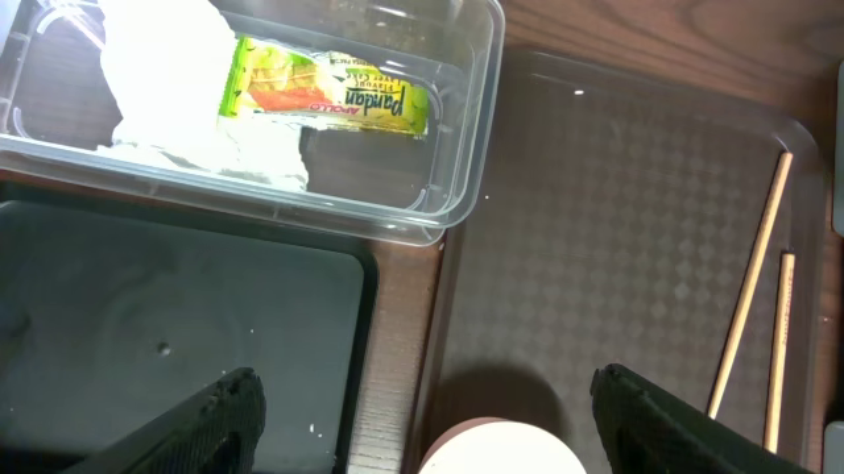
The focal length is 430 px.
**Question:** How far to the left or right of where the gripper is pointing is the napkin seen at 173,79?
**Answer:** left 16.1 centimetres

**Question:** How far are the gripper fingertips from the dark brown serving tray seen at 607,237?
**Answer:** ~28.0 centimetres

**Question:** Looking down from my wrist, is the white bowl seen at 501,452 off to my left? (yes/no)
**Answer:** no

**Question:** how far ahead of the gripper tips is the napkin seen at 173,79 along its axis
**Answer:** ~21.7 centimetres

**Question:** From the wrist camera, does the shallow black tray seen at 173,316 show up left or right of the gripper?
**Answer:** left

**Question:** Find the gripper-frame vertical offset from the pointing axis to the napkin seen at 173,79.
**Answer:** up 4.4 centimetres

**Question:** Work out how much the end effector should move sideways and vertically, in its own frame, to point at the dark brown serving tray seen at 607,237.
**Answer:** right 14.2 centimetres, down 7.4 centimetres

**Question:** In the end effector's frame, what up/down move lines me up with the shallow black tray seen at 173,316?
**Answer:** down 10.4 centimetres

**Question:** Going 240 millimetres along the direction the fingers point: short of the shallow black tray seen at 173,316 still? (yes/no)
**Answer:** no

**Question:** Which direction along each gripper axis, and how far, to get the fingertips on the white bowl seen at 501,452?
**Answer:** right 4.9 centimetres, down 16.8 centimetres, forward 11.2 centimetres

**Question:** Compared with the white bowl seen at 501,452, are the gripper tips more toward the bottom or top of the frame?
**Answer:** top

